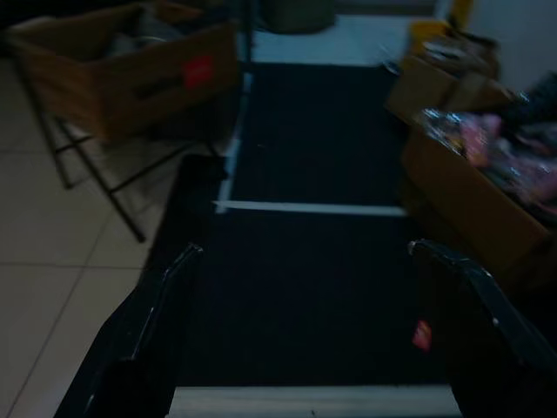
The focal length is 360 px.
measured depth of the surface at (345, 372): 87 centimetres
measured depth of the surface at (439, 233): 111 centimetres
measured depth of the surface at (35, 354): 91 centimetres
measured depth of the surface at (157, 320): 7 centimetres
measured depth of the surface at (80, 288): 104 centimetres
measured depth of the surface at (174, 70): 90 centimetres
